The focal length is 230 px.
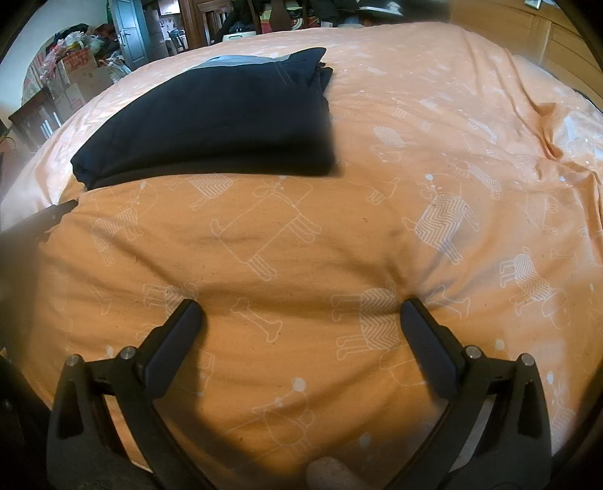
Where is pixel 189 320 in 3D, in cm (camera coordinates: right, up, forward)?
(-4.9, -3.4, 9.3)

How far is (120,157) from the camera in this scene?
15.8 cm

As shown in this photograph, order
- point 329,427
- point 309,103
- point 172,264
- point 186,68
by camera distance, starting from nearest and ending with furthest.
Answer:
1. point 329,427
2. point 172,264
3. point 309,103
4. point 186,68

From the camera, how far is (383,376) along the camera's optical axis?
8.8 centimetres

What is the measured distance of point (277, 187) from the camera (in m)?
0.136

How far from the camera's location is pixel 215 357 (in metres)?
0.094

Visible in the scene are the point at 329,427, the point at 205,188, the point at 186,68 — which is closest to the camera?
the point at 329,427

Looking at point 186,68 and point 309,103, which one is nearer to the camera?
point 309,103

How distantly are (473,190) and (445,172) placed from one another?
0.027 metres

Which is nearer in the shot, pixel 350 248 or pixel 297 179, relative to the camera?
pixel 350 248

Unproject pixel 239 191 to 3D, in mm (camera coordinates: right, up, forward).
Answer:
(-35, 32, 135)

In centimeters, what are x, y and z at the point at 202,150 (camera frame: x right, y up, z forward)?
(-6.9, 6.7, 14.8)

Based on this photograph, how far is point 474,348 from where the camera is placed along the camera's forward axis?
6.3 centimetres

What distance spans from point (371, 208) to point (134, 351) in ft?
0.442

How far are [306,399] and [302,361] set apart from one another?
1.8 cm

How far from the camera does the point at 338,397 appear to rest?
84 millimetres

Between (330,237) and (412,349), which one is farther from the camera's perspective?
(330,237)

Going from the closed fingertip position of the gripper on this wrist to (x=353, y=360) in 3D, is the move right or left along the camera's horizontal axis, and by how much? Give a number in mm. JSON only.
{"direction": "right", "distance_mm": 23}

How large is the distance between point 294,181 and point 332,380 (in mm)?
111

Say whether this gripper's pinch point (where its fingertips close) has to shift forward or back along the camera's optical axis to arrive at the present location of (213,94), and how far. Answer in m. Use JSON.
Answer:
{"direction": "forward", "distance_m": 0.068}

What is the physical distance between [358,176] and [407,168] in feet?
0.136

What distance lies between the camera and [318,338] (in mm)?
97

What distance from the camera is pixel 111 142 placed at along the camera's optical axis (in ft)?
0.553

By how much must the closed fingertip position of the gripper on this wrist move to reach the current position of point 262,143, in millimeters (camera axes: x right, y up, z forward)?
(-24, 103, 14)

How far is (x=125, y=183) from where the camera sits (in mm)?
149

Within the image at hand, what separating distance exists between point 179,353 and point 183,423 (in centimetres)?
3.9

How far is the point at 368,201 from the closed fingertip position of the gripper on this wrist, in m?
0.073
